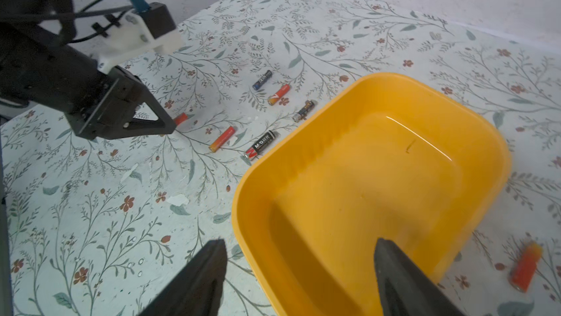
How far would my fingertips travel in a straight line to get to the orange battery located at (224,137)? around 10.3 in
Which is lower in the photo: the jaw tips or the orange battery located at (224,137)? the jaw tips
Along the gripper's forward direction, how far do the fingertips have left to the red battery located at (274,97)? around 11.0 in
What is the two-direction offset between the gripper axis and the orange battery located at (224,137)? left by 4.5 in, down by 2.8 in
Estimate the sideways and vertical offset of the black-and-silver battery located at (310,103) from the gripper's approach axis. right by 0.5 in, down by 1.4 in
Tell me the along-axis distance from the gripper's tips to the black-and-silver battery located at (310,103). around 10.4 in
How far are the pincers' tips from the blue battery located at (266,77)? around 13.0 in
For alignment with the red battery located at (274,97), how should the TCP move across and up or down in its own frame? left by 1.7 in, down by 1.3 in
